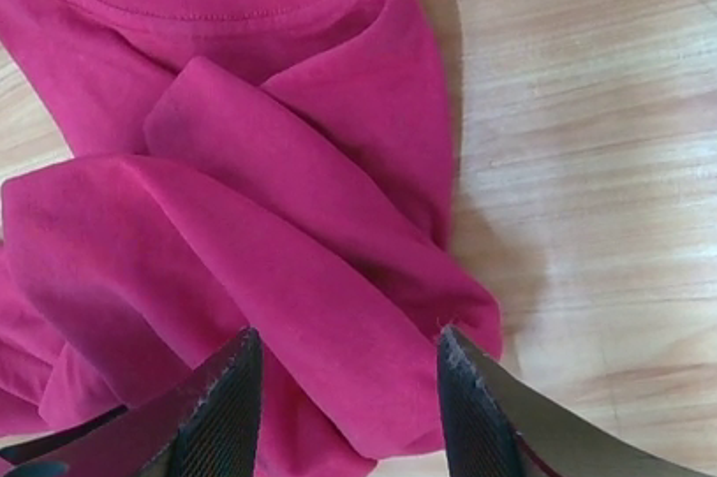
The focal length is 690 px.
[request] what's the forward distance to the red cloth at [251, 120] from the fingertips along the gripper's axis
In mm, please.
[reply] Approximately 96 millimeters.
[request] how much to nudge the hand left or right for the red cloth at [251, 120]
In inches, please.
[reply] Looks like 1.3 inches left.
